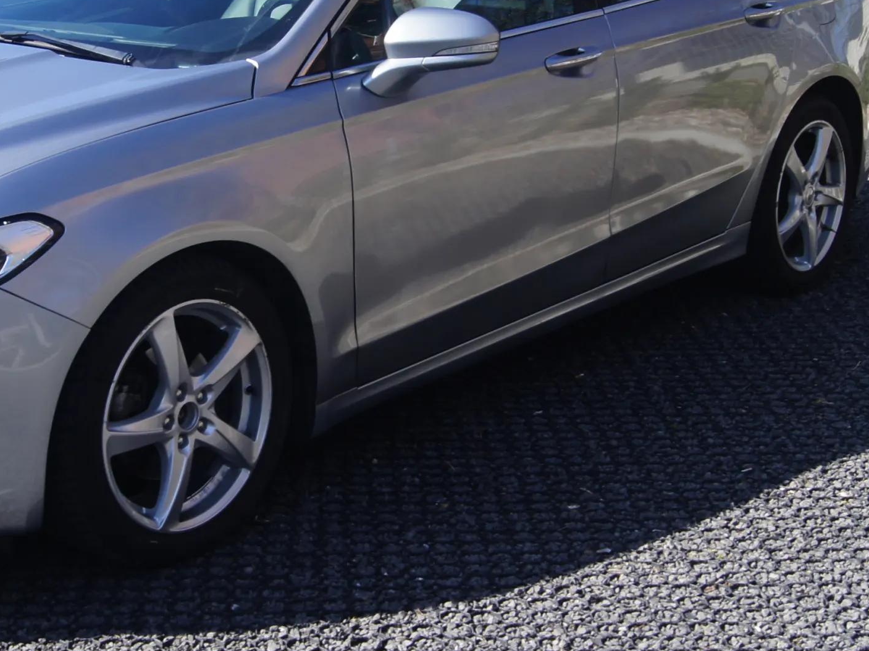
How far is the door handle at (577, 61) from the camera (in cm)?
426.1
